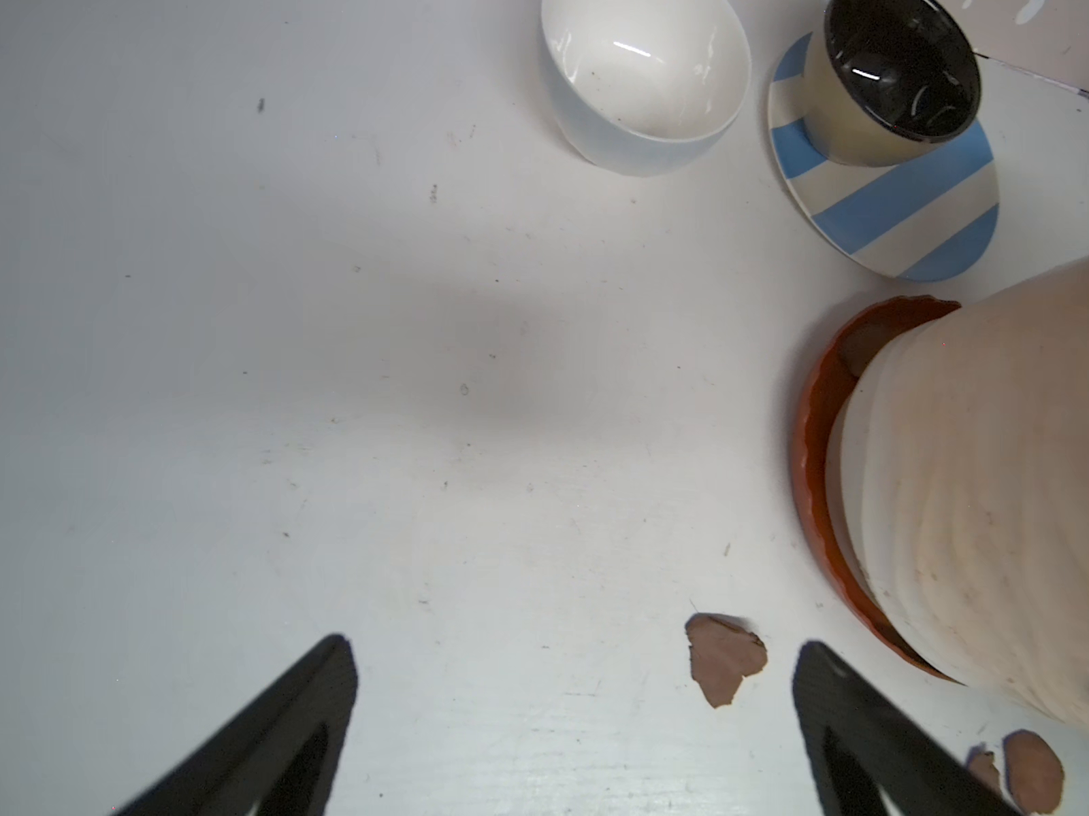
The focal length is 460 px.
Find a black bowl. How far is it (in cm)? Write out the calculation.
Pixel: (894, 69)
Endpoints: (802, 83), (981, 83)
Apparent span = 981 - 802 = 179 px
Real span ≈ 11.6 cm
Distance from the camera = focal length * real span / apparent span = 460 * 11.6 / 179 = 29.8 cm
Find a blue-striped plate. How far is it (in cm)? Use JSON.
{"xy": [887, 211], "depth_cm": 33.5}
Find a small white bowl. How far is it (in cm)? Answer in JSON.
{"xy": [640, 92], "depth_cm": 29.1}
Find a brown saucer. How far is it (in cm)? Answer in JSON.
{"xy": [816, 438], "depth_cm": 27.1}
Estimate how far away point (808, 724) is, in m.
0.091
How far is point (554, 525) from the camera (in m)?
0.241
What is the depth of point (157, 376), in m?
0.216
